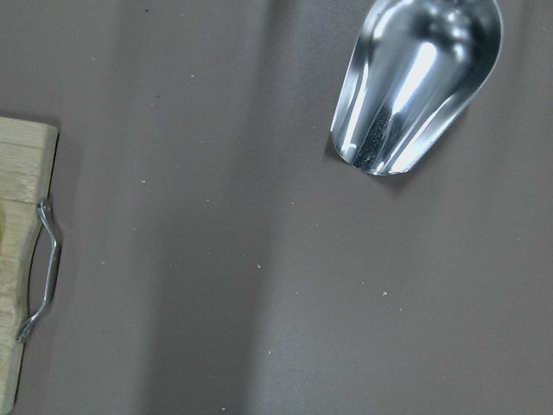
Depth to the point at column 163, row 231, please. (in millimetres)
~329 mm.
distance from the point at column 104, row 250 to the point at column 163, row 231 (millimetres)?
~53 mm.
i need the depth for the point at column 78, row 108
(in millimetres)
~334 mm.
